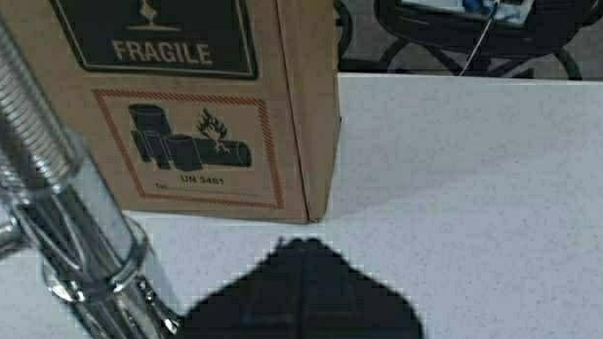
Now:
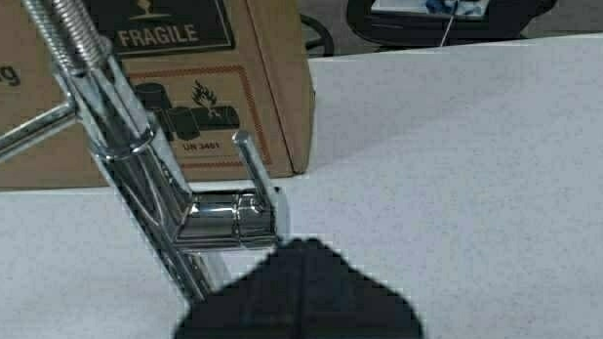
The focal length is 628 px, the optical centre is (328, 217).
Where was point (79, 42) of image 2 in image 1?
[36, 152]
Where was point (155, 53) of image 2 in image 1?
[157, 71]
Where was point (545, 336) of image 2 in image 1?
out of view
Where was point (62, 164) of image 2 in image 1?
hidden
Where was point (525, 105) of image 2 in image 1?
[587, 166]
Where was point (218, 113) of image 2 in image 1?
[226, 148]
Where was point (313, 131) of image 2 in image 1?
[335, 166]
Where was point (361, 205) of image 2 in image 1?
[385, 273]
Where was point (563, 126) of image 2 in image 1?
out of view
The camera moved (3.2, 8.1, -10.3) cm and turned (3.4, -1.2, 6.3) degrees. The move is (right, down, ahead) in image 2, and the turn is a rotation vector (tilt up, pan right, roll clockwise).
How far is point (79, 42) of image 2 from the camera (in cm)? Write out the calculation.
Same point in image 1: (36, 152)
Lens distortion: small
Without the rotation = (36, 152) rotated by (-3.4, 1.2, -6.3) degrees = (49, 221)
Disparity in y = 221 - 42 = 179 px
Pixels from centre = 221 - 217 = 4 px
Depth = (focal length * move down - pixels from centre * move ahead) / disparity = (628 * 8.1 - 4 * (-10.3)) / 179 = (5086.8 - (-41.2)) / 179 = 5128 / 179 = 28.6 cm
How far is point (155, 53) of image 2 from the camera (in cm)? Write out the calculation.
Same point in image 1: (157, 71)
Lens distortion: small
Without the rotation = (157, 71) rotated by (-3.4, 1.2, -6.3) degrees = (160, 129)
Disparity in y = 129 - 53 = 76 px
Pixels from centre = 129 - 217 = -88 px
Depth = (focal length * move down - pixels from centre * move ahead) / disparity = (628 * 8.1 - (-88) * (-10.3)) / 76 = (5086.8 - 906.4) / 76 = 4180.4 / 76 = 55.0 cm
